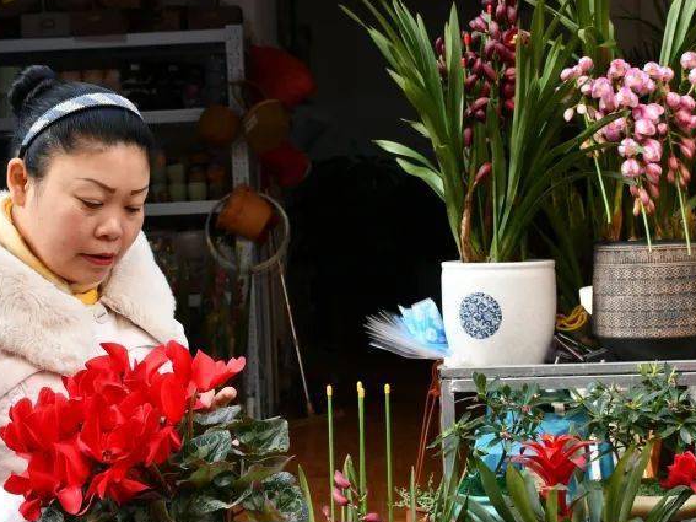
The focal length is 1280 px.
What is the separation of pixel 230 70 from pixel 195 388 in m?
5.66

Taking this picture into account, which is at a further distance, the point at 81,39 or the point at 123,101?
the point at 81,39

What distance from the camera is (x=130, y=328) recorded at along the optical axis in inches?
68.1

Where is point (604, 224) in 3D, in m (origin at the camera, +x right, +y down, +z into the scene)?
(0.48, -0.07, 2.38)

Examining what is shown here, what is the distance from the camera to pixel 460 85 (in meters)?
2.23

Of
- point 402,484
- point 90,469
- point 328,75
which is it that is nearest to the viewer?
point 90,469

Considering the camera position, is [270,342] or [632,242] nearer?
[632,242]

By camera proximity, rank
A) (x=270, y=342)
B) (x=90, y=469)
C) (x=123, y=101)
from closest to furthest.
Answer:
1. (x=90, y=469)
2. (x=123, y=101)
3. (x=270, y=342)

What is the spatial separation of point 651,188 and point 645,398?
37 centimetres

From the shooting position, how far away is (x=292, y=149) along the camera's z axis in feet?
24.0

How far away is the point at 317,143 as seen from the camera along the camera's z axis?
1212cm

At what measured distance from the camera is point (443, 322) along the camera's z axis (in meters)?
2.36

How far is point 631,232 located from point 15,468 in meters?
1.23

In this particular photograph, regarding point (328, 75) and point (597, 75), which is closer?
point (597, 75)

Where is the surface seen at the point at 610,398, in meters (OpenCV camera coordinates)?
(0.43, 0.22, 2.08)

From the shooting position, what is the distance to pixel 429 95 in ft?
7.35

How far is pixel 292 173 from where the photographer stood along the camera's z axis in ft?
24.1

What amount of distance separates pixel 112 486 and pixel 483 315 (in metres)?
1.12

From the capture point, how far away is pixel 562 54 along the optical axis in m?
2.19

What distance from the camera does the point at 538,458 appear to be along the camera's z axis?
6.05ft

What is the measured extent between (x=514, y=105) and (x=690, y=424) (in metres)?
0.62

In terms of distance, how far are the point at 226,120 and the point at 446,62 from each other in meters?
4.49

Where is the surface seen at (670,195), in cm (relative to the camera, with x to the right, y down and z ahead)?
(57, -11, 225)
